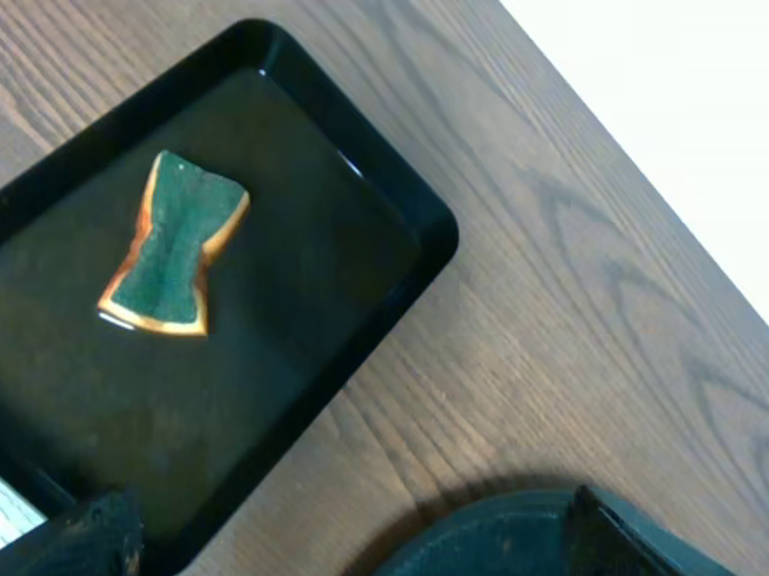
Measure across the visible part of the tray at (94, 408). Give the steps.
Real size ≈ 19.7 cm
Edges: (36, 163), (318, 411)
Apparent size = sqrt((318 - 36)^2 + (411 - 163)^2) = 376 px
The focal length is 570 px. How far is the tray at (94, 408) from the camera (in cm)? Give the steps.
Depth = focal length * real size / apparent size = 570 * 19.7 / 376 = 29.9 cm
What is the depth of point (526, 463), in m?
0.39
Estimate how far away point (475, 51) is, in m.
0.44
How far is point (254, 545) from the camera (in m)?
0.31
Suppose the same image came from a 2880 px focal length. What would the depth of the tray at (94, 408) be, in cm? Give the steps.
Depth = focal length * real size / apparent size = 2880 * 19.7 / 376 = 150.9 cm
